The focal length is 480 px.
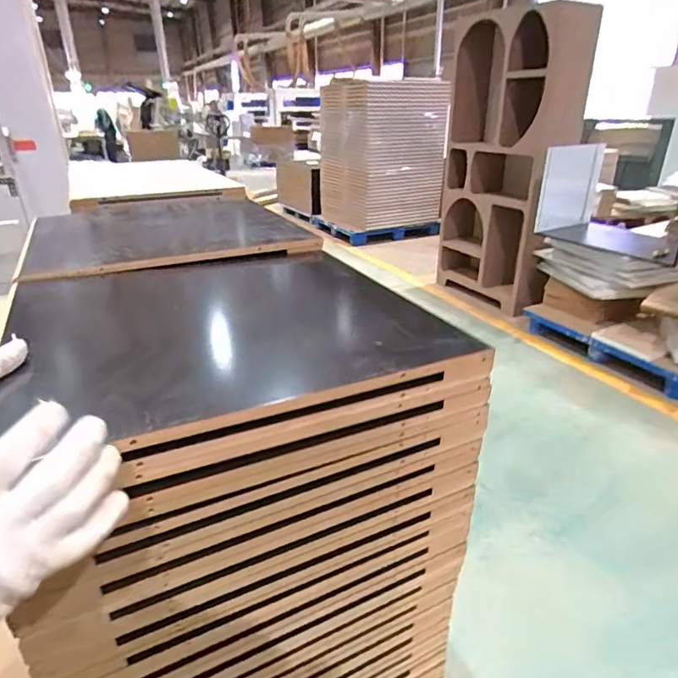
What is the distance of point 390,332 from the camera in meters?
0.583

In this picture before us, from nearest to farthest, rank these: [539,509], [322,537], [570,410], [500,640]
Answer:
1. [322,537]
2. [500,640]
3. [539,509]
4. [570,410]

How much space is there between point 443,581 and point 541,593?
3.090 ft

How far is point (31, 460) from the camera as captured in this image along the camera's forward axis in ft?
1.049

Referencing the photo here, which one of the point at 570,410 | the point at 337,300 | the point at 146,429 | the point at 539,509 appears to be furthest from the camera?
the point at 570,410

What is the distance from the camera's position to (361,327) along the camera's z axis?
1.963 ft

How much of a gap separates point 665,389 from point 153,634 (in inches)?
99.13

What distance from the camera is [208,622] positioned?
1.679 feet

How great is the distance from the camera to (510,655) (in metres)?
1.306

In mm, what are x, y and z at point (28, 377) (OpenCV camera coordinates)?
(-307, 38, 481)

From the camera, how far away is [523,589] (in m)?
1.439

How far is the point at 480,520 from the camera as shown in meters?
1.656

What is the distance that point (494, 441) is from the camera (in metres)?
1.947

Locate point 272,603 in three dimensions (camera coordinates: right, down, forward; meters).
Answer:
(-0.074, 0.297, 0.544)

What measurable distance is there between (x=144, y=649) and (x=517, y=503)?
1.488 meters

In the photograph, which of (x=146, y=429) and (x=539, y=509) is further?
(x=539, y=509)

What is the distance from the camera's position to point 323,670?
64.9cm

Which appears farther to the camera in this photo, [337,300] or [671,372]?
[671,372]

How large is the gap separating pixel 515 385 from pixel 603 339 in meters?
0.654

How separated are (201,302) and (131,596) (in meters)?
0.358

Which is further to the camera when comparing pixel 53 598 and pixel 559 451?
pixel 559 451

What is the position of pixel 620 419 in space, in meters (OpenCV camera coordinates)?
(1.260, 0.360, 2.170)

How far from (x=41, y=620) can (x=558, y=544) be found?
1535mm
